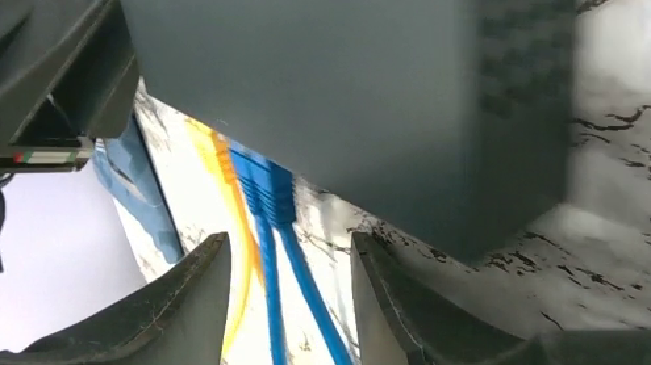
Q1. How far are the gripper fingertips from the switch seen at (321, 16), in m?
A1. ~0.079 m.

